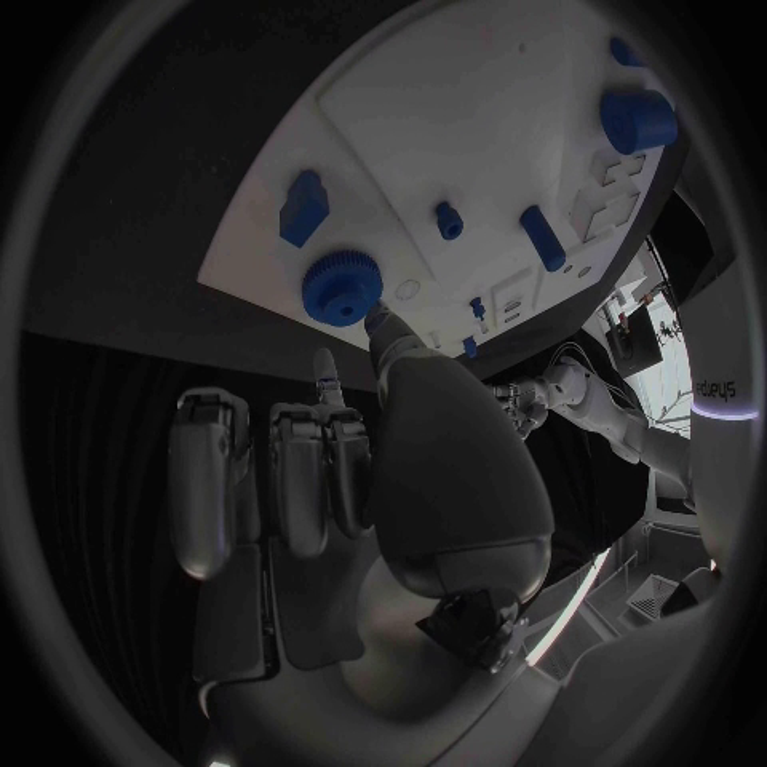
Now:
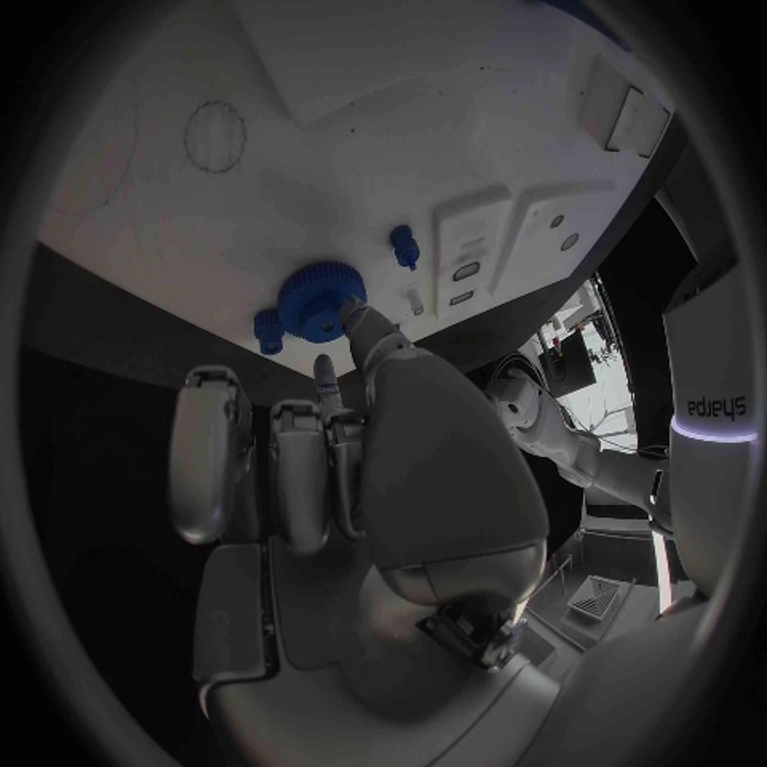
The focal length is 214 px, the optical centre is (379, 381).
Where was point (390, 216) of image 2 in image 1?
[468, 297]
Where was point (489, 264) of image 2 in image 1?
[525, 299]
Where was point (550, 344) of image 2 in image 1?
[616, 320]
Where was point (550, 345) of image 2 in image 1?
[617, 322]
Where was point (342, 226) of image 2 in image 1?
[447, 306]
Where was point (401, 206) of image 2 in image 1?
[473, 293]
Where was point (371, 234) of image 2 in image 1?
[459, 305]
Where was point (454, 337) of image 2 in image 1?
[512, 336]
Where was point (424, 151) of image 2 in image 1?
[483, 274]
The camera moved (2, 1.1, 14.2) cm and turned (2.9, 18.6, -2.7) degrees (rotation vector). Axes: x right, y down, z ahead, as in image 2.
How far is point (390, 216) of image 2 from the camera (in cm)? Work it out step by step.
In image 1: (468, 297)
Lens distortion: too large to triangulate
Depth by eye ≈ 10.2 cm
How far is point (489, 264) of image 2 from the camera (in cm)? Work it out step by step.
In image 1: (525, 299)
Lens distortion: too large to triangulate
Depth by eye ≈ 15.8 cm
